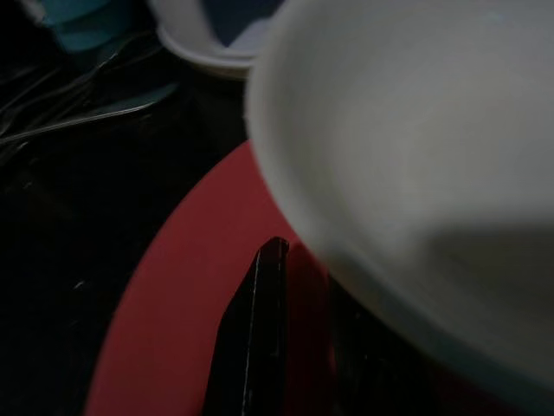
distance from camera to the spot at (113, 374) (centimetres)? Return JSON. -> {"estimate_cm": 9.5}
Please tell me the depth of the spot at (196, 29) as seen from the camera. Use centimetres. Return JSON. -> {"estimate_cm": 19.9}
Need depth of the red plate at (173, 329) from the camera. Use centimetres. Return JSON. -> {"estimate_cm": 10.0}
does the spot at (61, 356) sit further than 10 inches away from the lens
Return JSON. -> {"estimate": false}
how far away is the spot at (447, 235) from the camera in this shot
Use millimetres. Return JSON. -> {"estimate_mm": 95}
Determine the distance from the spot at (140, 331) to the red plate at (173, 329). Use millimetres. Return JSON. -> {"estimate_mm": 10}
